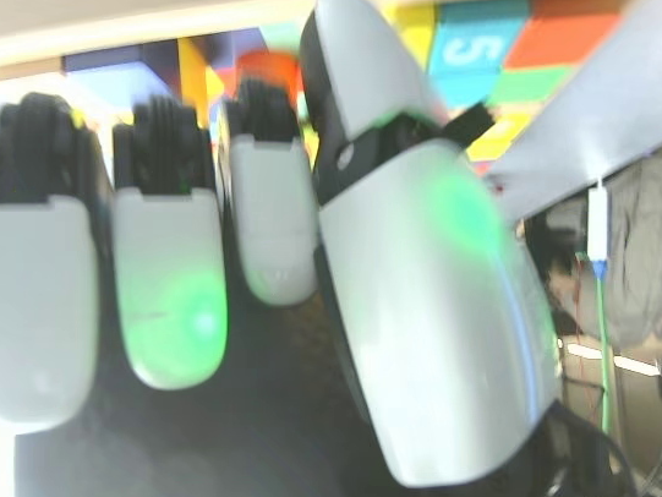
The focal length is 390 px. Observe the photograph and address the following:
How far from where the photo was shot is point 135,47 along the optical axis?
5.48 inches

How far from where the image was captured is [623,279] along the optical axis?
1.42 metres

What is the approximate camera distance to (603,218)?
0.52 m

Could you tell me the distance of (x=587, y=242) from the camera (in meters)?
0.53

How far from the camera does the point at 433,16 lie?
0.438 ft

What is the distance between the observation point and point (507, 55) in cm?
15.2

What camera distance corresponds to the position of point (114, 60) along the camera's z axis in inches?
5.46
